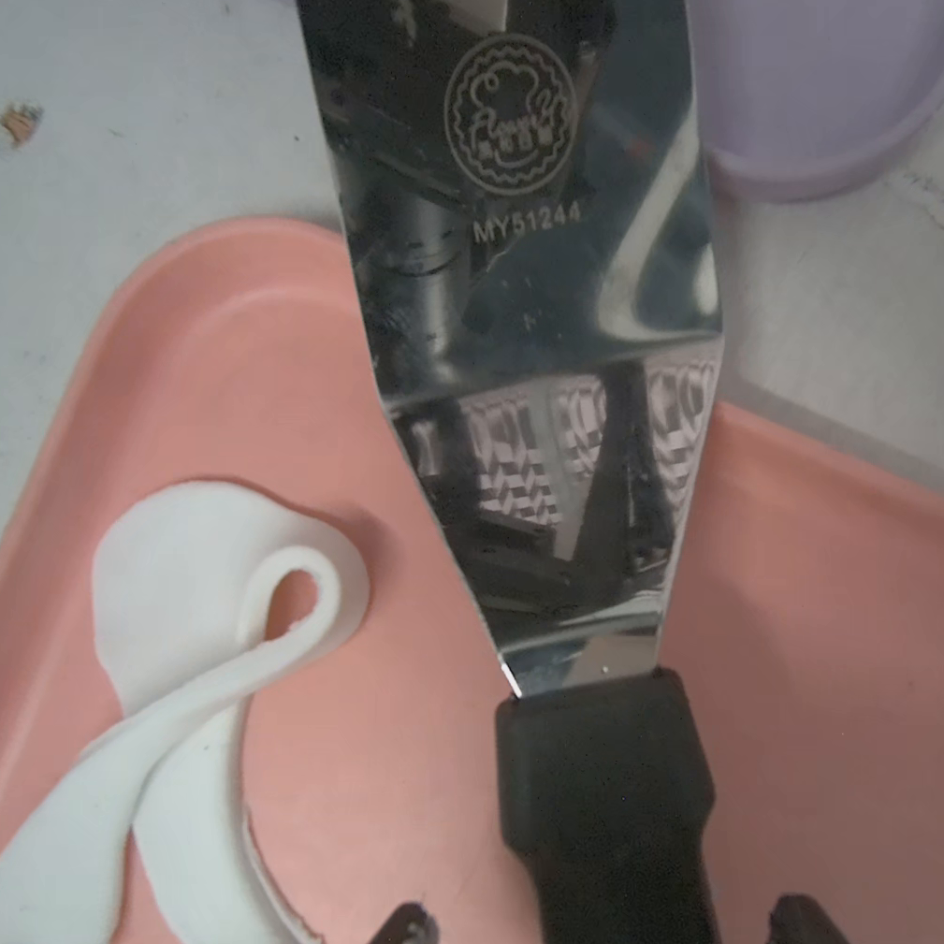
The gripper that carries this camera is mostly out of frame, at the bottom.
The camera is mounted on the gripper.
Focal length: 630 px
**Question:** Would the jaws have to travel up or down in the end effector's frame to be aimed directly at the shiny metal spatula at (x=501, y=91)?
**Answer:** Up

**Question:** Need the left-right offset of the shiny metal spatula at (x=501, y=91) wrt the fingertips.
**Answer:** Left: 1.2cm

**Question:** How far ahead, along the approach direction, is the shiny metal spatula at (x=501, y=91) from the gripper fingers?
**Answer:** 4.9cm

